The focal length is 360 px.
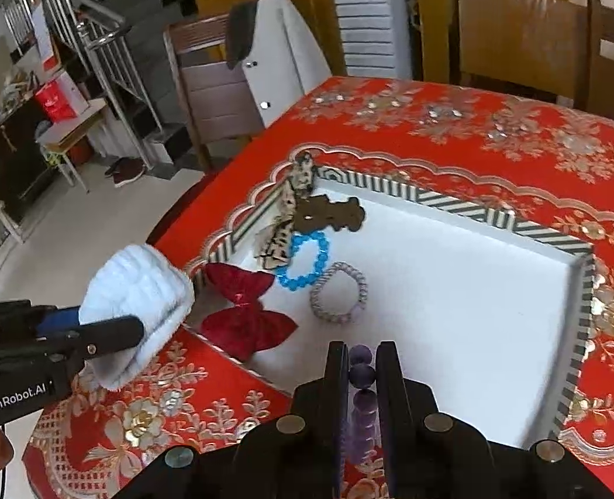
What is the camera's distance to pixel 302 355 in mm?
292

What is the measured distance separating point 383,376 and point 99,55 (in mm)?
2294

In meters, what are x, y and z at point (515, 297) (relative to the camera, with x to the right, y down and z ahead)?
(0.179, 0.041, 0.273)

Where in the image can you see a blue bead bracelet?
(307,259)

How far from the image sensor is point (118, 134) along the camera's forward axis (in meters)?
2.215

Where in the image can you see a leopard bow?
[289,221]

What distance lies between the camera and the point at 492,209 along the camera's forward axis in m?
0.298

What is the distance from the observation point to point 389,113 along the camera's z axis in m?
0.520

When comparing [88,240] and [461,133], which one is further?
[88,240]

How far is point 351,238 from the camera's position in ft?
1.188

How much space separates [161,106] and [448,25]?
75.10 inches

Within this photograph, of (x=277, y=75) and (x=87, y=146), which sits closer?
(x=277, y=75)

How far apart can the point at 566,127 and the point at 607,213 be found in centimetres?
19.0

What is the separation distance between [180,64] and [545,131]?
38.94 inches

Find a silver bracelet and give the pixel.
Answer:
(339, 294)

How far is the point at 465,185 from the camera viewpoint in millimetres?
382

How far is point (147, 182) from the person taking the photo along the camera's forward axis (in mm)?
2116

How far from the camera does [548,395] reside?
209mm

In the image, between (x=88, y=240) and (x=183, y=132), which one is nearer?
(x=88, y=240)

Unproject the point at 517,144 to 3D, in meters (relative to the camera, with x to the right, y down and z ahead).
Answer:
(0.279, -0.146, 0.412)

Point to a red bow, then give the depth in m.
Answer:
(245, 315), 0.299 m
